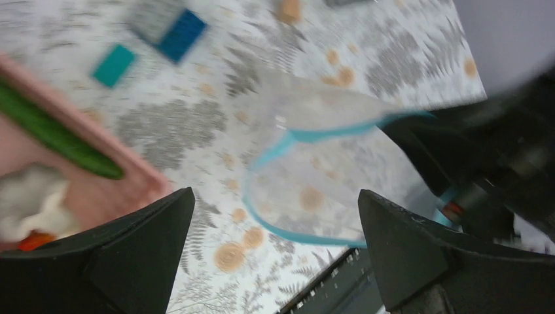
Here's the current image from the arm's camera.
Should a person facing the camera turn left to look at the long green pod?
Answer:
no
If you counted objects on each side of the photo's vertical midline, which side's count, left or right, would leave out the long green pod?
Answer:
right
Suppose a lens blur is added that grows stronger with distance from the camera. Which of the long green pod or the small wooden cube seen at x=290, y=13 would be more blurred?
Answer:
the small wooden cube
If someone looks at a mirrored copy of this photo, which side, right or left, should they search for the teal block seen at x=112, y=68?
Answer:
right
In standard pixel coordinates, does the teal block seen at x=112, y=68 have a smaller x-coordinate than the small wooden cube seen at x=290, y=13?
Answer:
yes
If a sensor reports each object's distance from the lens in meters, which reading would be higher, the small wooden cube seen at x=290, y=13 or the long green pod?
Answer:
the small wooden cube
